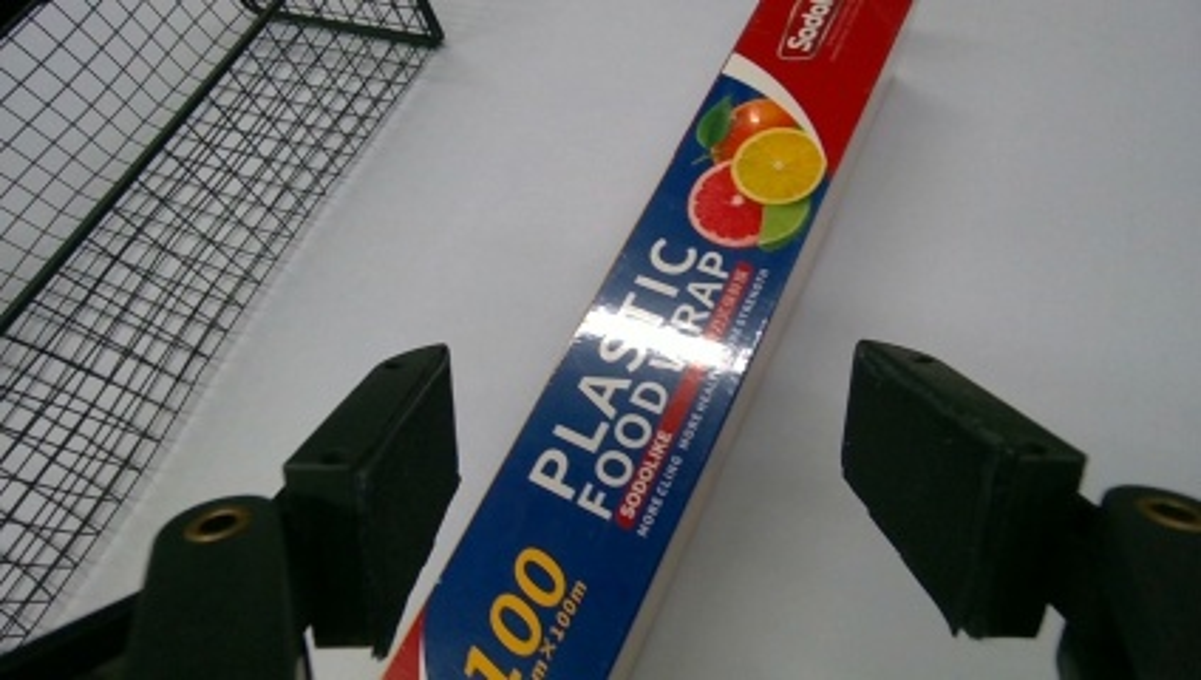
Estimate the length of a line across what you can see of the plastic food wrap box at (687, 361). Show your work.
True size ≈ 5.2 cm
Opposite edges: (590, 307), (748, 395)
Size in pixels = √((748 - 590)² + (395 - 307)²) = 181 px
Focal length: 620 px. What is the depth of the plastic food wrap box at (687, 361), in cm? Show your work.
Distance = focal length × true size / size in pixels = 620 × 5.2 / 181 = 17.8 cm
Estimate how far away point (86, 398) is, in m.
0.273
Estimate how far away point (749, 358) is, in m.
0.169
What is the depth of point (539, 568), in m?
0.155
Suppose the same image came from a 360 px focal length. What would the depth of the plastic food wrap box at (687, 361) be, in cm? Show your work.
Distance = focal length × true size / size in pixels = 360 × 5.2 / 181 = 10.3 cm
